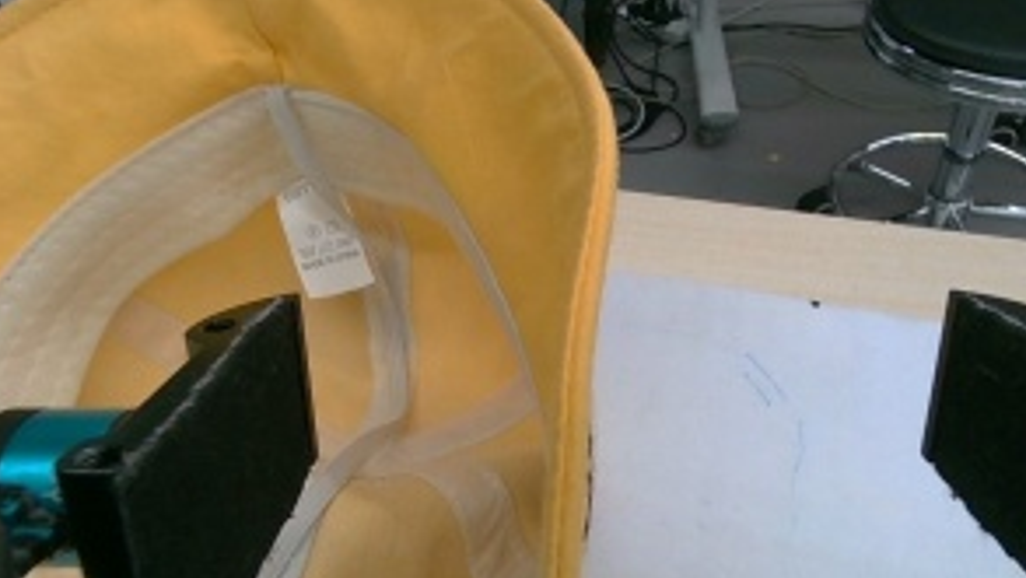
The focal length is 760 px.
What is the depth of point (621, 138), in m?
1.55
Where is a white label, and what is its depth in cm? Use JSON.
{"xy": [323, 243], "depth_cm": 21.1}
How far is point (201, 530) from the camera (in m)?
0.07
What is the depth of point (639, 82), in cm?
171.3
